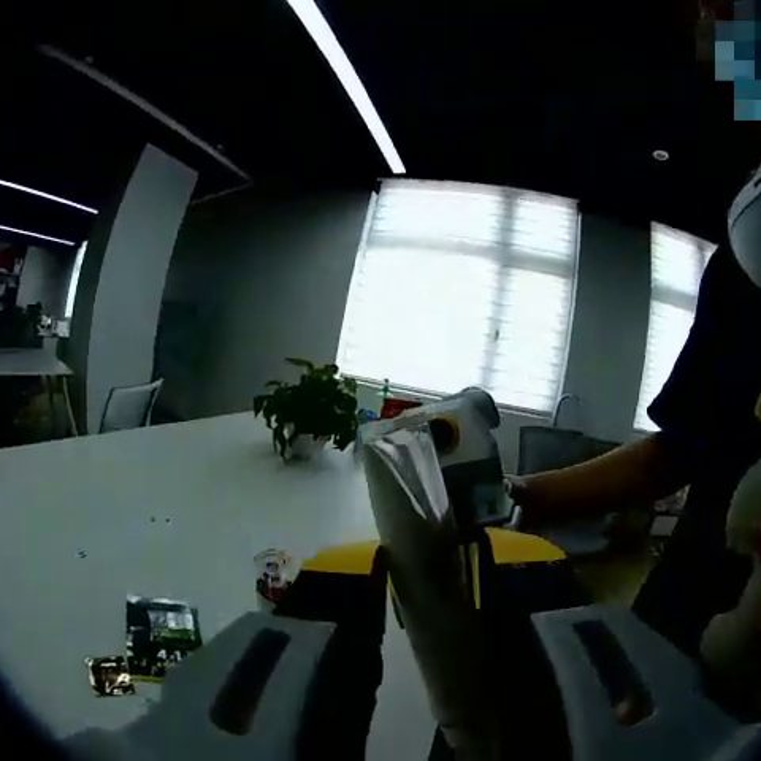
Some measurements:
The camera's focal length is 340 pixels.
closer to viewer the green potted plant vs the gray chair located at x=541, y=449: The green potted plant
